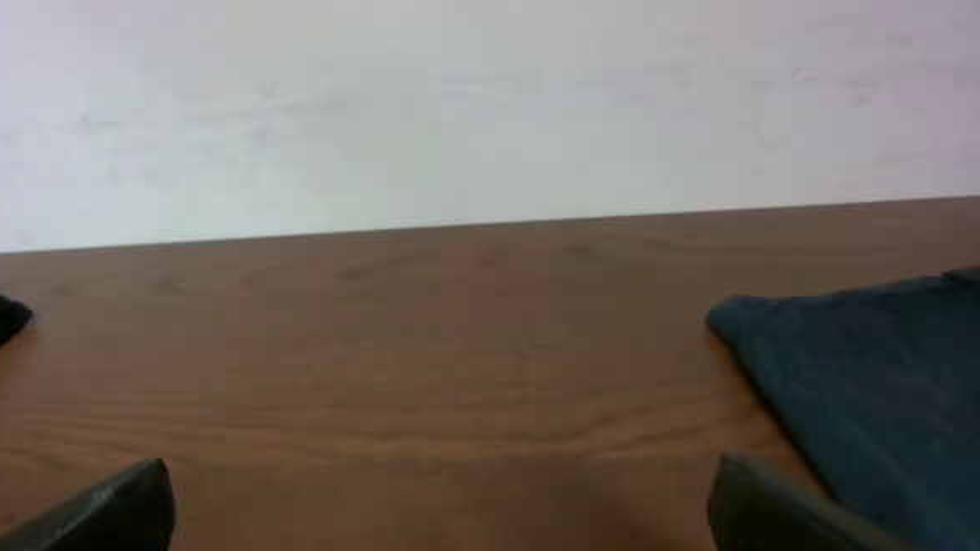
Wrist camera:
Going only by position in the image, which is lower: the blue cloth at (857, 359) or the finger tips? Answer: the finger tips
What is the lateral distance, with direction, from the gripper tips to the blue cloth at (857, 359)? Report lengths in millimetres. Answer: right: 256 millimetres
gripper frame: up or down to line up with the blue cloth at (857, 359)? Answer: down
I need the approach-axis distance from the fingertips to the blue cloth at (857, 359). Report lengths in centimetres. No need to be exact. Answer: about 22 centimetres
